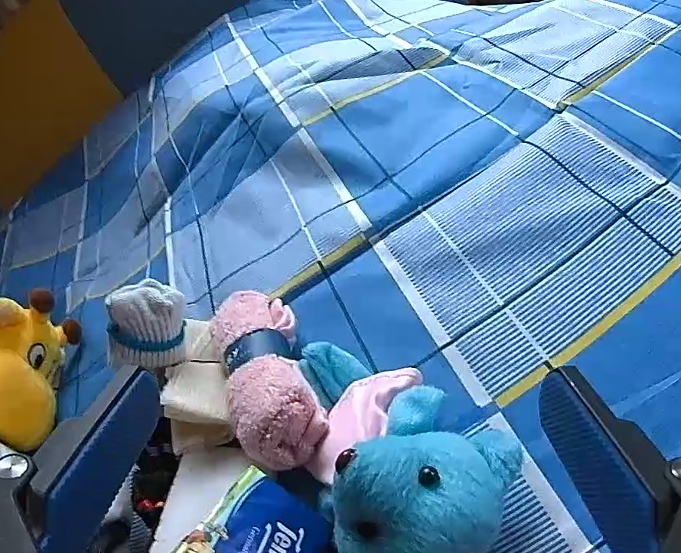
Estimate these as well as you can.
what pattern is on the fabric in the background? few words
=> Plaid checks with striped patches
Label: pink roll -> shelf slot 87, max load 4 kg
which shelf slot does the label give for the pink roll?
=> The label says shelf slot 87.
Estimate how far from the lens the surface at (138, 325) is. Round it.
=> About 27cm.
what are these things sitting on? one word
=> Bed
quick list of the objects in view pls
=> Teal plush bear, pink fuzzy roll, yellow giraffe-like plush, white knit item, cream folded cloth, blue packet
